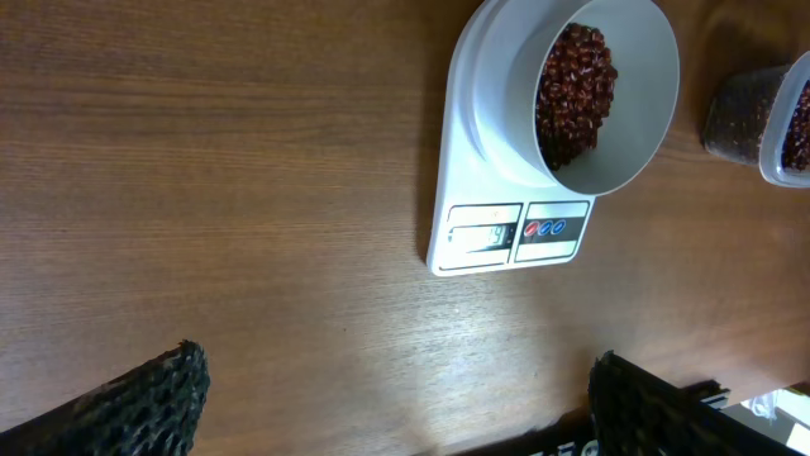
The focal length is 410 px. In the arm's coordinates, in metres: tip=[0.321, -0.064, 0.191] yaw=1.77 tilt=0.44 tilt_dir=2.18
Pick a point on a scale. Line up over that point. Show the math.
Scale: at (510, 217)
Spot straight below the gripper: (285, 198)
Gap right in the picture ≈ 0.171 m
Gap up in the picture ≈ -0.024 m
Picture right, in the arm's axes = (cos(yaw), sin(yaw)) = (cos(1.77), sin(1.77)) = (-0.198, 0.980)
Picture up, in the arm's axes = (-sin(yaw), cos(yaw)) = (-0.980, -0.198)
Move = gap right × picture right + gap up × picture up = 0.171 × (-0.198, 0.980) + (-0.024) × (-0.980, -0.198) = (-0.010, 0.172) m
Target = tip + move = (0.321, -0.064) + (-0.010, 0.172) = (0.311, 0.108) m
Length of the move = √((-0.010)² + 0.172²) = 0.172 m
Lined up before moving (within 0.02 m)? 0.172 ≥ 0.02, so no
